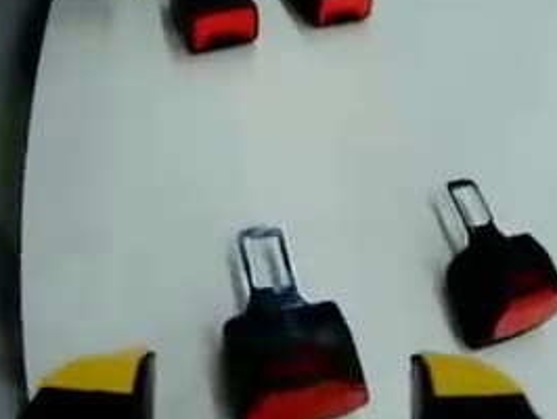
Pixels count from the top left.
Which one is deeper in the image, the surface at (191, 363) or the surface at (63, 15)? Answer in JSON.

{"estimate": "surface at (63, 15)"}

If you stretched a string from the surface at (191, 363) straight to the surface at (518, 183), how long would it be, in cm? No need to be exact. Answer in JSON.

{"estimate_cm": 21}

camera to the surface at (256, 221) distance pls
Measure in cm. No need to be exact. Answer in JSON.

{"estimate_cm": 21}

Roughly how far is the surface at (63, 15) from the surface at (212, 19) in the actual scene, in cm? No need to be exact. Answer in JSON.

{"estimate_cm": 14}

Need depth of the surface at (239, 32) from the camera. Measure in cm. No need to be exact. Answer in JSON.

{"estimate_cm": 27}

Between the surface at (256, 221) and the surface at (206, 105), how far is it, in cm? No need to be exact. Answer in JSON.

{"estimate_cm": 8}

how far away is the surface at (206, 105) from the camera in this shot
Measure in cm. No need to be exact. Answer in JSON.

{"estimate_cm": 25}

